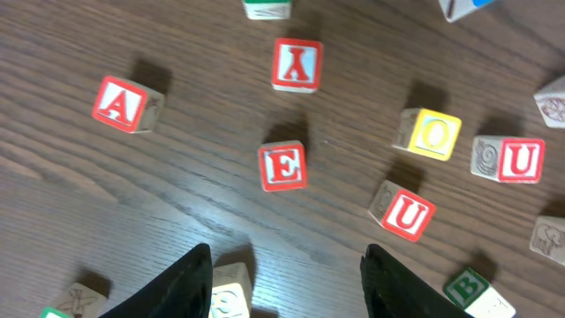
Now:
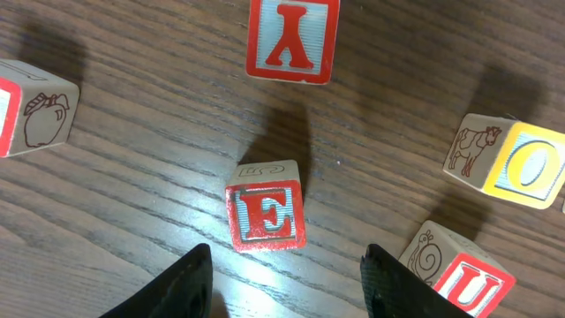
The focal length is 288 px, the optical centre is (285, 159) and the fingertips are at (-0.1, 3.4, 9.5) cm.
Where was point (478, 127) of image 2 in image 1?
[407, 115]
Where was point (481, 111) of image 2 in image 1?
[412, 108]
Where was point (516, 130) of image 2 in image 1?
[423, 113]
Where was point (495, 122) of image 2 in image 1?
[414, 110]
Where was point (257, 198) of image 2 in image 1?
[278, 155]
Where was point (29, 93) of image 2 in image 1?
[149, 96]
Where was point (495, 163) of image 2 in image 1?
[414, 133]
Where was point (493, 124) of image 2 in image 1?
[413, 112]
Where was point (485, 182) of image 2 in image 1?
[410, 144]
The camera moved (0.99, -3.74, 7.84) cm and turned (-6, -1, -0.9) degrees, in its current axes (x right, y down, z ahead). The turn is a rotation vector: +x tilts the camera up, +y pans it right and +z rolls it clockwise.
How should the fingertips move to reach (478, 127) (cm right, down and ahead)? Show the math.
Same point in image 1: (407, 115)
Lens distortion: small
Corrected for the turn = (407, 115) rotated by (6, 1, 0.9) degrees = (417, 85)
Disparity in x = 417 - 478 = -61 px
Pixels from centre = 417 - 285 = 132 px
Depth = (focal length · move right - pixels from centre · move ahead) / disparity = (288 · 0.99 - 132 · 7.84) / (-61) = (285.12 - 1034.88) / (-61) = -749.76 / (-61) = 12.3 cm
Right of the camera = (x - centre x) · depth / focal length = (478 - 285) · 12.3 / 288 = 8.2 cm
Down from the camera = (y - centre y) · depth / focal length = (127 - 159) · 12.3 / 288 = -1.4 cm
Offset = (right, down, depth) - fingertips = (8.2, -1.4, 12.3) - (-0.1, 3.4, 9.5) = (8.3, -4.8, 2.8) cm
Is that point where the fingertips would close? no
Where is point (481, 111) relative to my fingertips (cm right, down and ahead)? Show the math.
Same point in image 1: (412, 108)
Lens distortion: small
Corrected for the turn = (412, 108) rotated by (6, 1, 0.9) degrees = (422, 78)
Disparity in x = 422 - 481 = -59 px
Pixels from centre = 422 - 285 = 137 px
Depth = (focal length · move right - pixels from centre · move ahead) / disparity = (288 · 0.99 - 137 · 7.84) / (-59) = (285.12 - 1074.08) / (-59) = -788.96 / (-59) = 13.4 cm
Right of the camera ≈ 9.3 cm
Down from the camera ≈ -2.2 cm
Offset = (right, down, depth) - fingertips = (9.3, -2.2, 13.4) - (-0.1, 3.4, 9.5) = (9.4, -5.6, 3.9) cm
Is that point where the fingertips would close? no
